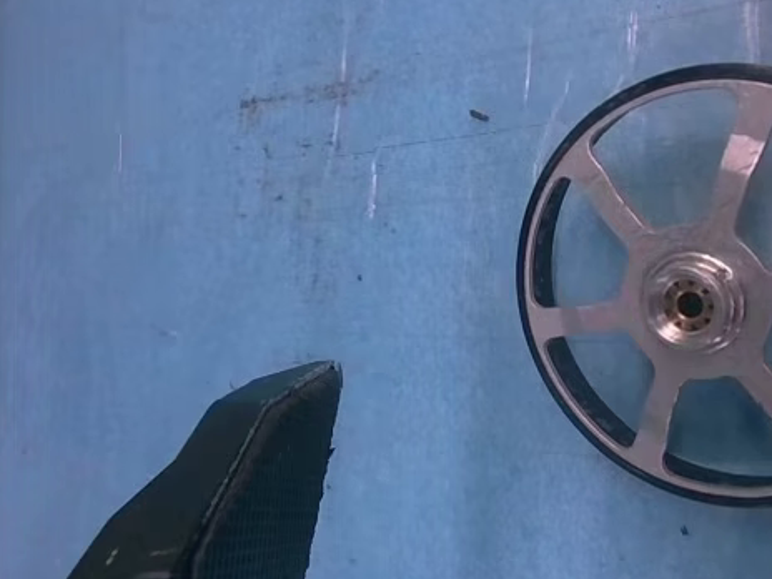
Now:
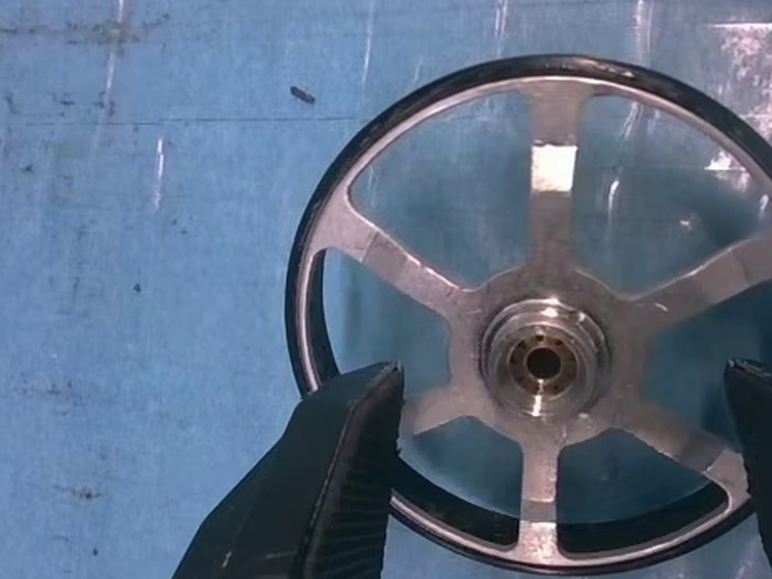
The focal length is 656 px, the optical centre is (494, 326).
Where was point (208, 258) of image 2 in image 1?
[412, 249]
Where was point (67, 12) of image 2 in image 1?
[306, 79]
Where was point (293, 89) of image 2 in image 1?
[472, 111]
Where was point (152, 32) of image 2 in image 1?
[366, 85]
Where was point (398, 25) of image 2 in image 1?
[551, 52]
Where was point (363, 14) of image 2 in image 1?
[523, 47]
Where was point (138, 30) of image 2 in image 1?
[356, 85]
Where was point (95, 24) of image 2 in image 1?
[326, 85]
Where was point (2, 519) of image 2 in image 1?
hidden
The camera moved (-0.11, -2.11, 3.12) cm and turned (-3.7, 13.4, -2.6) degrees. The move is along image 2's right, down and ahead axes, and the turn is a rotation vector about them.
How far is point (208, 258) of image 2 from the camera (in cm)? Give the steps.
Match in image 1: (412, 249)
Lens distortion: small
Corrected for the turn = (412, 249) rotated by (3.7, -13.4, 2.6) degrees = (252, 192)
Disparity in y = 192 - 258 = -66 px
Pixels from centre = 192 - 326 = -134 px
Depth = (focal length * move down - pixels from centre * move ahead) / disparity = (656 * (-2.11) - (-134) * 3.12) / (-66) = (-1384.16 - (-418.08)) / (-66) = -966.08 / (-66) = 14.6 cm
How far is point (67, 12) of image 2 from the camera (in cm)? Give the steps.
Match in image 1: (306, 79)
Lens distortion: too large to triangulate
Depth ≈ 15.3 cm
